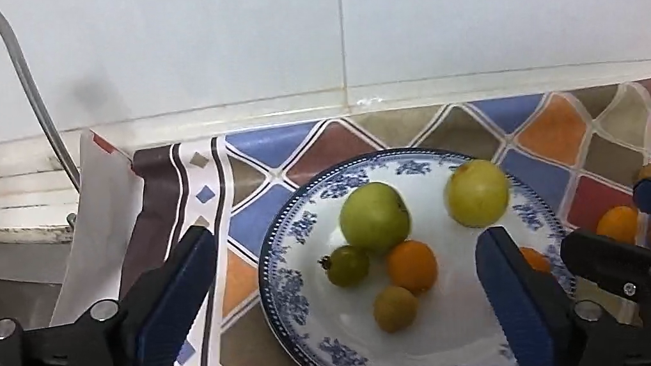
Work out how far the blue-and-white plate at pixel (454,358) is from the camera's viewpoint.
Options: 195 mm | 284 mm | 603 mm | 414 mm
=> 195 mm
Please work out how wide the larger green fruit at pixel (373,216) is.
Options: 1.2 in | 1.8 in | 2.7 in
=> 1.8 in
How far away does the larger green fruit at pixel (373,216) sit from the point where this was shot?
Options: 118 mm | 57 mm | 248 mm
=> 248 mm
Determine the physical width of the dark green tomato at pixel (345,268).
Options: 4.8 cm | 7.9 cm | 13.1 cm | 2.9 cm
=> 2.9 cm
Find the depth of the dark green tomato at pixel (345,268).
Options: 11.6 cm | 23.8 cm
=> 23.8 cm
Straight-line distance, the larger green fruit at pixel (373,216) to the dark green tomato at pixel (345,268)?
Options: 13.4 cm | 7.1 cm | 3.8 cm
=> 3.8 cm
